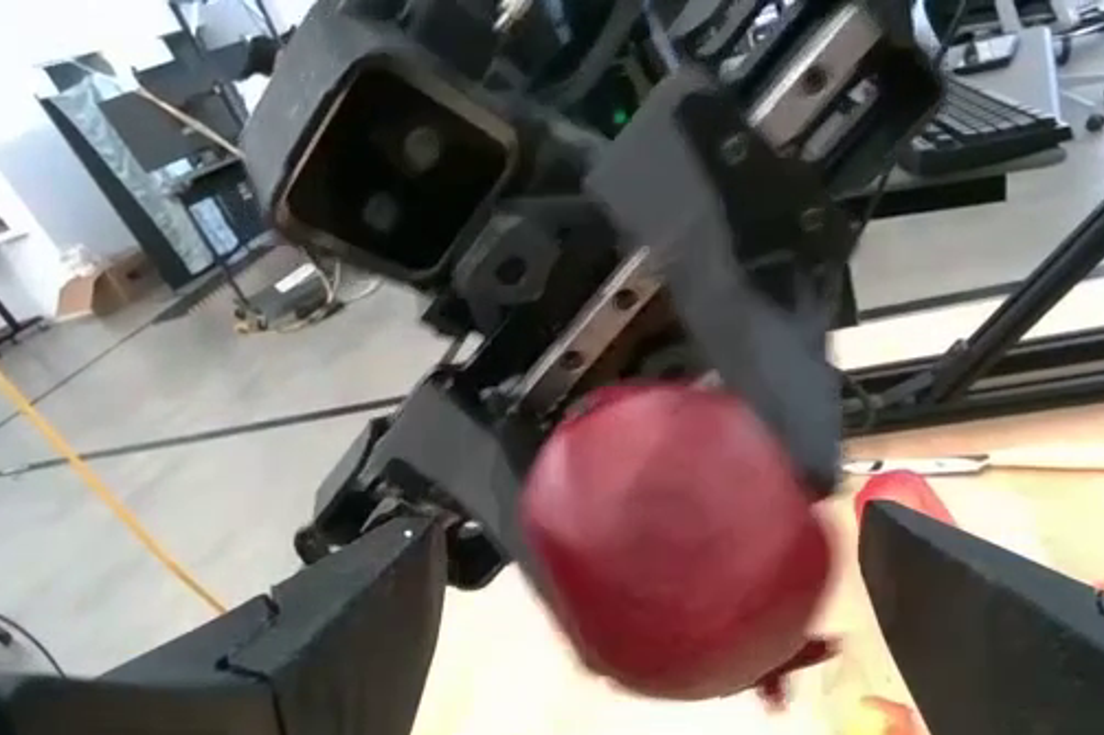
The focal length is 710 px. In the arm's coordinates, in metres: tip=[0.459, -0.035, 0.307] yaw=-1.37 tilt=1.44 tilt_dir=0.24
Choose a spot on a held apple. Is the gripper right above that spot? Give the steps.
Held apple: pixel (679, 538)
Spot straight below the gripper: (650, 525)
Error right in the image ≈ 0.005 m
Error up in the image ≈ -0.016 m
Image right, in the arm's axes = (cos(yaw), sin(yaw)) = (cos(-1.37), sin(-1.37)) = (0.199, -0.980)
Image up, in the arm's axes = (-sin(yaw), cos(yaw)) = (0.980, 0.199)
Move = error right · image right + error up · image up = 0.005 · (0.199, -0.980) + (-0.016) · (0.980, 0.199) = (-0.015, -0.008) m
Goal = tip + move = (0.459, -0.035) + (-0.015, -0.008) = (0.444, -0.043) m
Distance to move = √((-0.015)² + (-0.008)²) = 0.017 m
Lined up (within 0.02 m)? 0.017 < 0.02, so yes
